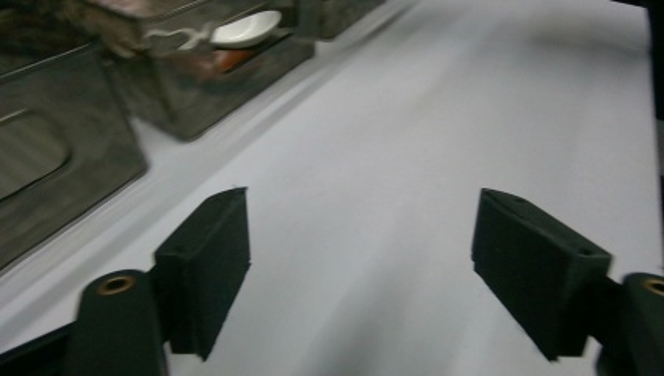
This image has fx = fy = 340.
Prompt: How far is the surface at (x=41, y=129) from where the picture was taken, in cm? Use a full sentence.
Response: From the lens, the surface at (x=41, y=129) is about 14.0 centimetres away.

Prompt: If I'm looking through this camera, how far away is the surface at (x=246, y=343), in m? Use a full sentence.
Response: Looking through the camera, the surface at (x=246, y=343) is about 0.140 metres away.

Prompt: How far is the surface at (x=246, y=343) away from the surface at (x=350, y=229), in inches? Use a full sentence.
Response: A straight line from the surface at (x=246, y=343) to the surface at (x=350, y=229) would be 2.9 inches long.

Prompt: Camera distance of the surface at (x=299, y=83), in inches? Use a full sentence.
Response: The surface at (x=299, y=83) sits 10.6 inches from the camera.

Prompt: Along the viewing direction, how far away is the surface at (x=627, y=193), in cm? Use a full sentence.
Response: The surface at (x=627, y=193) sits 20.6 centimetres from the camera.

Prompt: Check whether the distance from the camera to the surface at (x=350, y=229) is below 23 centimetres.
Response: Yep

